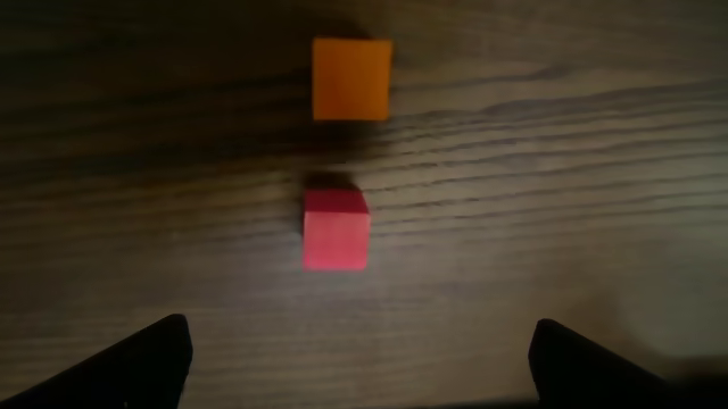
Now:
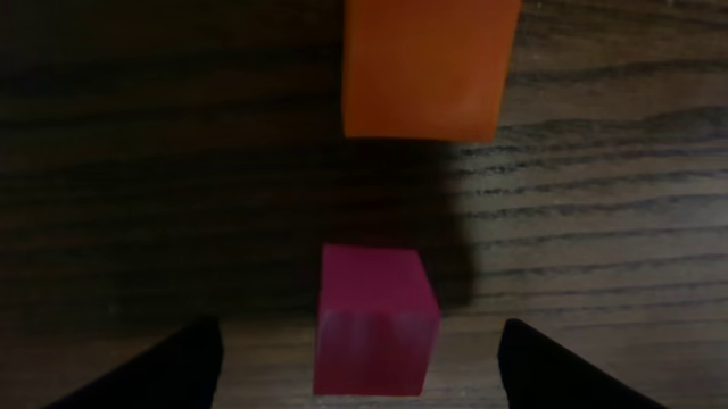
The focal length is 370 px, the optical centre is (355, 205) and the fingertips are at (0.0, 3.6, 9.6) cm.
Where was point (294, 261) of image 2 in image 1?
[287, 198]
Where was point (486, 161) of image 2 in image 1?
[397, 135]
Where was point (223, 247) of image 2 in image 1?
[245, 190]
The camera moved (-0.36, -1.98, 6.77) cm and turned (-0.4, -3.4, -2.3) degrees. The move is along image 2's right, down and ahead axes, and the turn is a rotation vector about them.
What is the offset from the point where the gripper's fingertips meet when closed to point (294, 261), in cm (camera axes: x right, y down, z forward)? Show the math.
Match in image 1: (287, 198)
Lens distortion: small
With the camera's turn undone = (287, 198) rotated by (0.4, 3.4, 2.3) degrees = (310, 193)
Disparity in y = 193 - 261 = -68 px
Pixels from centre = 193 - 205 = -12 px
Depth = (focal length * move down - pixels from centre * move ahead) / disparity = (370 * (-1.98) - (-12) * 6.77) / (-68) = (-732.6 - (-81.24)) / (-68) = -651.36 / (-68) = 9.6 cm
Right of the camera = (x - centre x) * depth / focal length = (294 - 355) * 9.6 / 370 = -1.6 cm
Down from the camera = (y - centre y) * depth / focal length = (261 - 205) * 9.6 / 370 = 1.5 cm
From the fingertips = (right, down, depth) - fingertips = (-1.6, 1.5, 9.6) - (0.0, 3.6, 9.6) = (-1.6, -2.1, 0.0) cm
Would the fingertips close on that exact spot? no
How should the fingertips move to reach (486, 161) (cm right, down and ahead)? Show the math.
Match in image 1: (397, 135)
Lens distortion: small
With the camera's turn undone = (397, 135) rotated by (0.4, 3.4, 2.3) degrees = (422, 134)
Disparity in x = 422 - 486 = -64 px
Pixels from centre = 422 - 355 = 67 px
Depth = (focal length * move right - pixels from centre * move ahead) / disparity = (370 * (-0.36) - 67 * 6.77) / (-64) = (-133.2 - 453.59) / (-64) = -586.79 / (-64) = 9.2 cm
Right of the camera = (x - centre x) * depth / focal length = (486 - 355) * 9.2 / 370 = 3.3 cm
Down from the camera = (y - centre y) * depth / focal length = (161 - 205) * 9.2 / 370 = -1.1 cm
From the fingertips = (right, down, depth) - fingertips = (3.3, -1.1, 9.2) - (0.0, 3.6, 9.6) = (3.3, -4.7, -0.4) cm
Would the fingertips close on that exact spot? no
